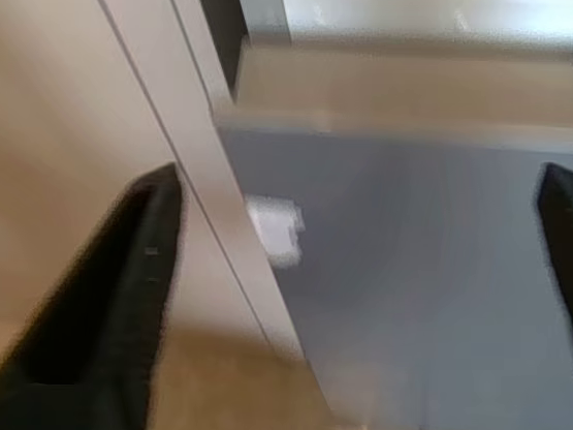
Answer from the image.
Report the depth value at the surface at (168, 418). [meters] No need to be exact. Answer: 1.15
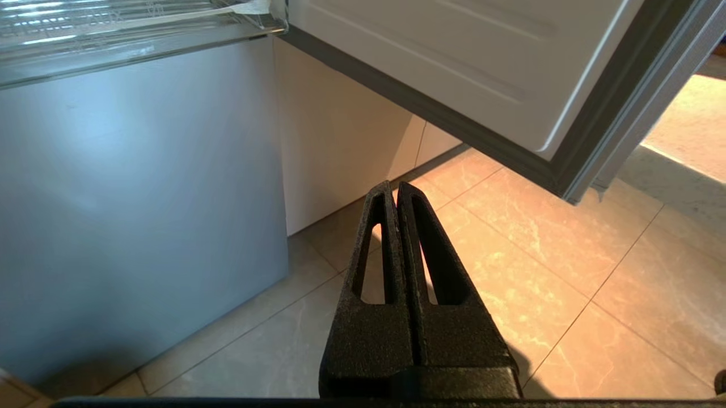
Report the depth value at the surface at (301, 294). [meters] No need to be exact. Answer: 1.16
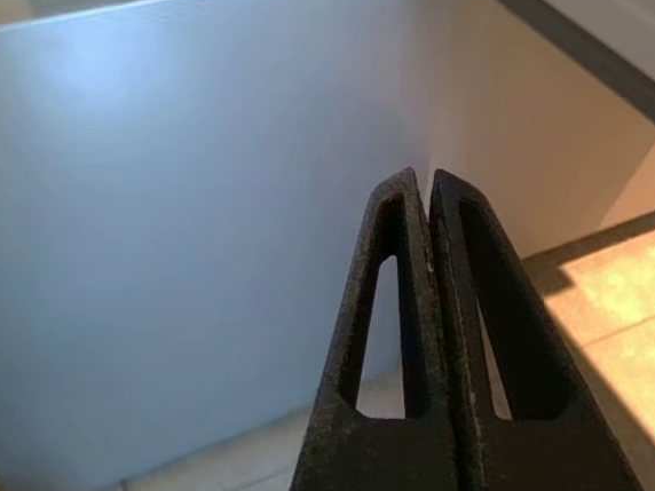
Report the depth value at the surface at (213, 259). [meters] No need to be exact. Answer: 0.89
